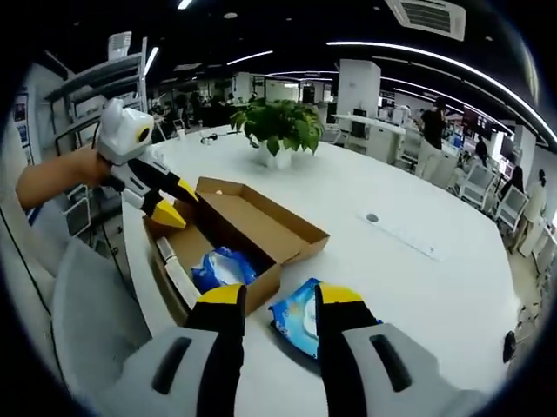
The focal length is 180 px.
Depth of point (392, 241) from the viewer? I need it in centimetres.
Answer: 40.7 cm
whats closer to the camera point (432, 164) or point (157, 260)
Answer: point (157, 260)
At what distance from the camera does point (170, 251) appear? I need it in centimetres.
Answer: 33.1 cm
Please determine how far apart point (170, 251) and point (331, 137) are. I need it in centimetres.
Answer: 278.3 cm
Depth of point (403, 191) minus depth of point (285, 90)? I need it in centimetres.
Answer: -501.0 cm
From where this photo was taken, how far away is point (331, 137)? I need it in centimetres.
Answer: 264.3 cm
